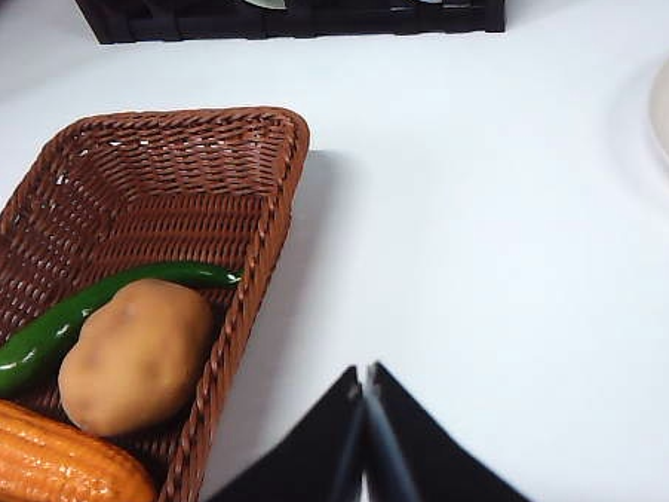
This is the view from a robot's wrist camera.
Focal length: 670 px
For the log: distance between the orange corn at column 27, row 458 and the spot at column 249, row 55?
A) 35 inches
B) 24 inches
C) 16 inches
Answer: C
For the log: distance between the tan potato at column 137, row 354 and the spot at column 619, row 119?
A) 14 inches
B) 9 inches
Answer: A
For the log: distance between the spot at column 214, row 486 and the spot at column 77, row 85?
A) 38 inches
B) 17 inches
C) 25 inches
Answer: B
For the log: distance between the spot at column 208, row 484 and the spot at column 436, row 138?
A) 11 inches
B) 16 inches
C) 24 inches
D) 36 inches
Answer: A
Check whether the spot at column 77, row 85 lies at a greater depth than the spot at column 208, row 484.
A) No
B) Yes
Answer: B
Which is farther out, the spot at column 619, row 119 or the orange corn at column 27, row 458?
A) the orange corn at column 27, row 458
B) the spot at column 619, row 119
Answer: B
